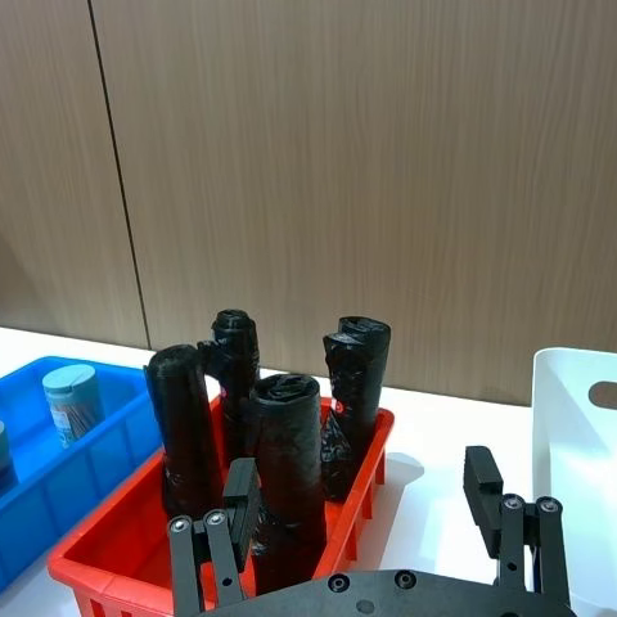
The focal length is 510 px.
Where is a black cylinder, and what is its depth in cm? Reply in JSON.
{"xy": [190, 489], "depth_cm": 39.5}
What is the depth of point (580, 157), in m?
0.502
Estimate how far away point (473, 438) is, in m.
0.555
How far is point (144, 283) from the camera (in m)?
0.725
